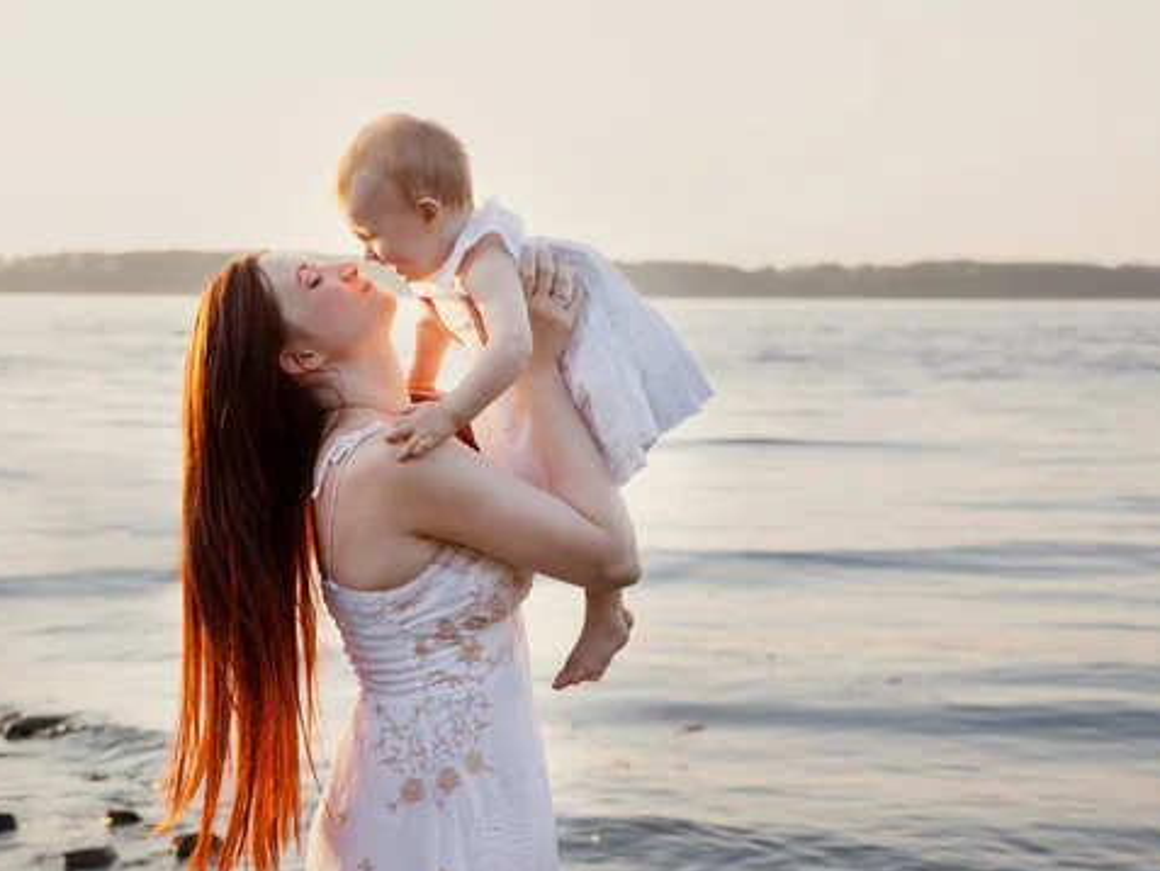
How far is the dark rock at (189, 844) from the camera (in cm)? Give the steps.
Endpoints: (170, 851), (222, 839)
Physical size ≈ 22.5 cm
Size in pixels = √((222 − 170)² + (851 − 839)²) = 53 px
Focal length ≈ 1730 px
Distance from the camera = focal length × physical size / size in pixels = 1730 × 22.5 / 53 = 734.4 cm
